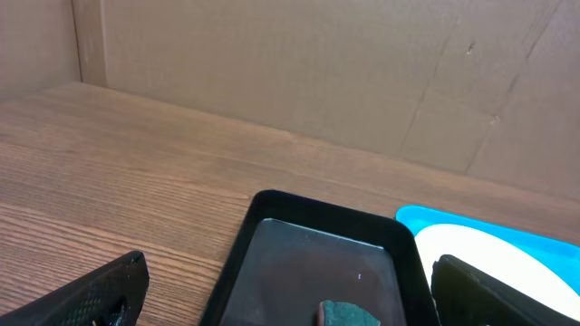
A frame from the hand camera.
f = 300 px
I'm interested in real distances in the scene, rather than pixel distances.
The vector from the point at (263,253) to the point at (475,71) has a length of 50 cm.
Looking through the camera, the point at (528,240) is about 42 cm away.
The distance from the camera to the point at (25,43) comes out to 54 cm.
